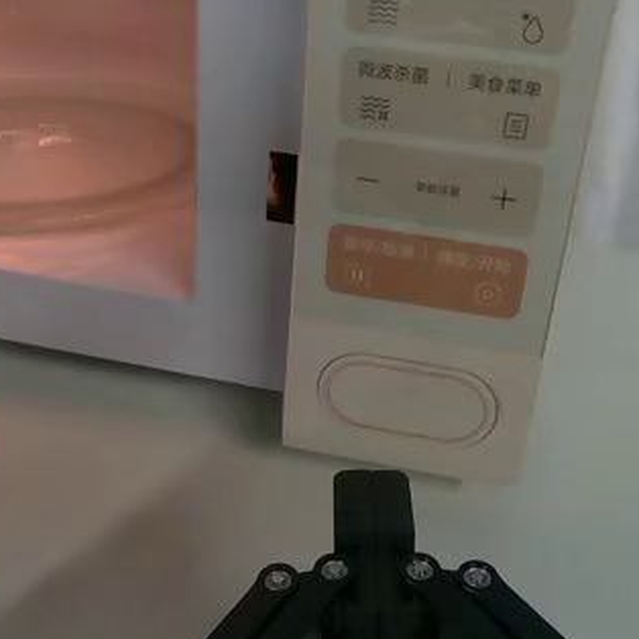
the button range from camera (cm): 26
the button longest dimension (cm): 6
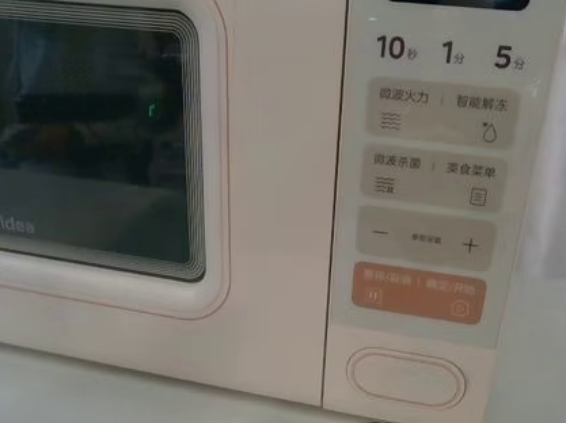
the orange button range from camera (cm): 24
the orange button longest dimension (cm): 6
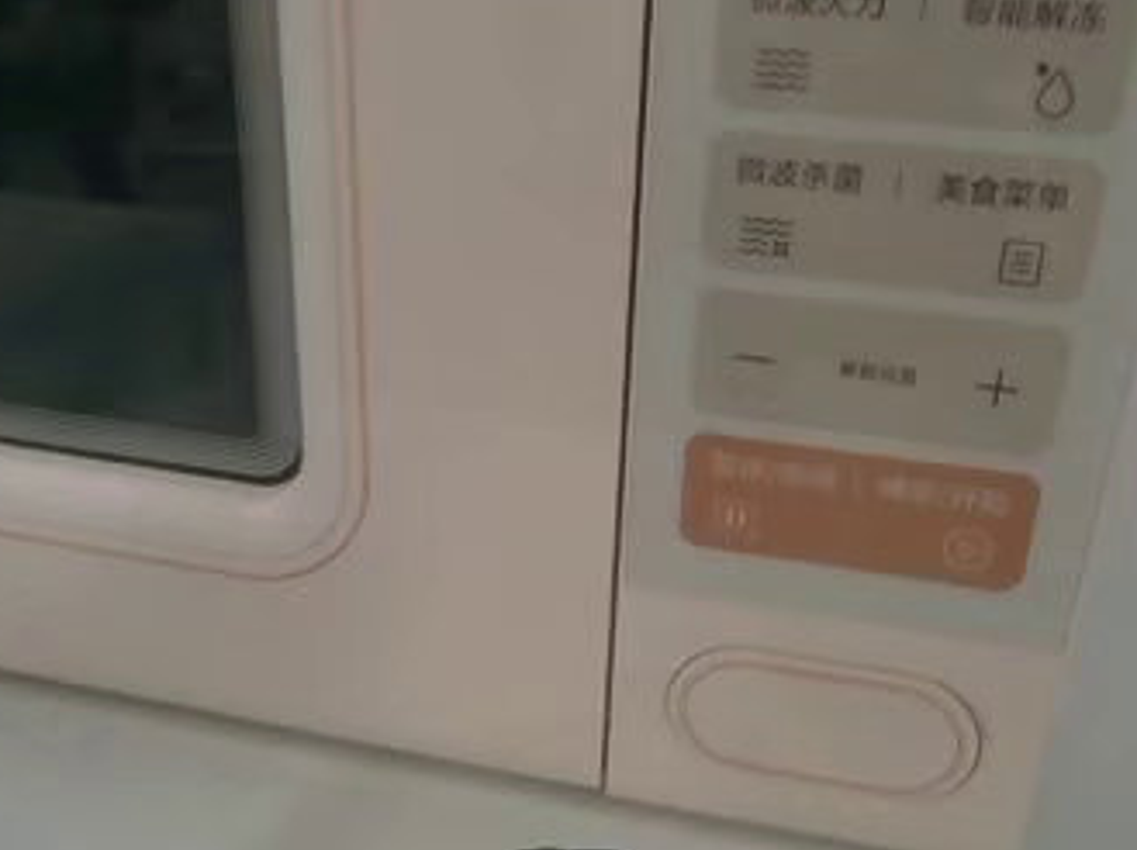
the orange rectangular button range from camera (cm): 23
the orange rectangular button longest dimension (cm): 6
